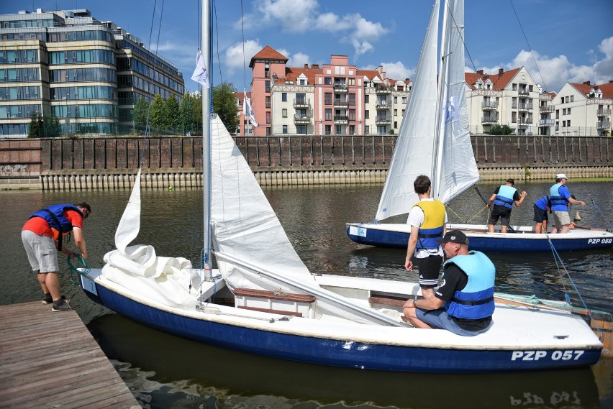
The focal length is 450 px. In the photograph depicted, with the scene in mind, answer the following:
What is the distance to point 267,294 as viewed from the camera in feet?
28.2

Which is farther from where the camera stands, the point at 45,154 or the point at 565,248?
the point at 45,154

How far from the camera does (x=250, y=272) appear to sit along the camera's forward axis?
8.83 m

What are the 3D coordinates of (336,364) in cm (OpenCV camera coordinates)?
(50, 266, 753)

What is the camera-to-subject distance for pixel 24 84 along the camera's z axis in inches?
2899

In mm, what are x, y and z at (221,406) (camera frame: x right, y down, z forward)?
(-1300, 3083, 6926)

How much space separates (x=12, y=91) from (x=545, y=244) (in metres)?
83.0

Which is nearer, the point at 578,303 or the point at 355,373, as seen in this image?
the point at 355,373

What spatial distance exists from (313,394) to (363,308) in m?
1.63

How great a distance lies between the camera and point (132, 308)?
348 inches

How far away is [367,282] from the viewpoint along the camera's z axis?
30.9 feet

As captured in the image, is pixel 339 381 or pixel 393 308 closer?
pixel 339 381

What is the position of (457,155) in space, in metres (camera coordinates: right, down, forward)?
(5.44, -1.77, 16.39)

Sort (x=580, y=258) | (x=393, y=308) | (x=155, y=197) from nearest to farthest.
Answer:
(x=393, y=308) → (x=580, y=258) → (x=155, y=197)

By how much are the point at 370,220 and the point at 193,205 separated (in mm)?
13979

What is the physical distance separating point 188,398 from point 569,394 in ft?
19.3

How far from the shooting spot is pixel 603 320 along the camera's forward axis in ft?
24.1

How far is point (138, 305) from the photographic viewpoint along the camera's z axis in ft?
28.5

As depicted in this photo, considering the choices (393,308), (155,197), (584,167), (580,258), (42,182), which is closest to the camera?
(393,308)

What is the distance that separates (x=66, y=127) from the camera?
60594 millimetres

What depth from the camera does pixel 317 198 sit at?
129 feet

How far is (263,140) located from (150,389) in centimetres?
5082

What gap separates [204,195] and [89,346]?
3.33 meters
